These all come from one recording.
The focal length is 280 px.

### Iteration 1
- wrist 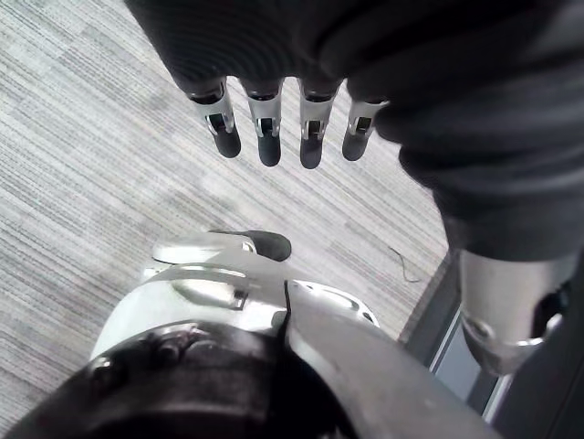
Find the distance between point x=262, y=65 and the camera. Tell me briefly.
Looks like 78 millimeters.

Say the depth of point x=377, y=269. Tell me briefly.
Its depth is about 640 millimeters.


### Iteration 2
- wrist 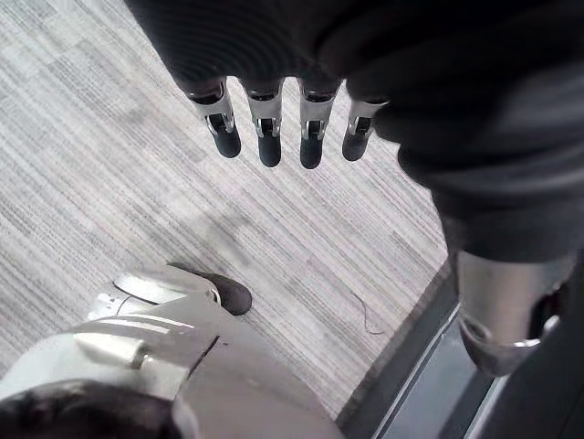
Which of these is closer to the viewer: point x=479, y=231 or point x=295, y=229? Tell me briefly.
Point x=479, y=231 sits closer.

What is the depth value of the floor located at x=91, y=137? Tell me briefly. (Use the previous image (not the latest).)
The camera is 517 millimeters from the floor located at x=91, y=137.

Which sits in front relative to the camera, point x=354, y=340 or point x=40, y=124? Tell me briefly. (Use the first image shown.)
Point x=354, y=340 is closest.

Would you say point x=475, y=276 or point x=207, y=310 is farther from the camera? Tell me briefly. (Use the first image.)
I think point x=207, y=310.

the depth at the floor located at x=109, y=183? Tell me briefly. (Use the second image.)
About 531 millimeters.

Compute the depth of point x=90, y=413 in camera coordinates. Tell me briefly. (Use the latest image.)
Its depth is about 104 millimeters.

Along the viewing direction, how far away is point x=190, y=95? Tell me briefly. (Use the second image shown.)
It's about 120 millimeters away.

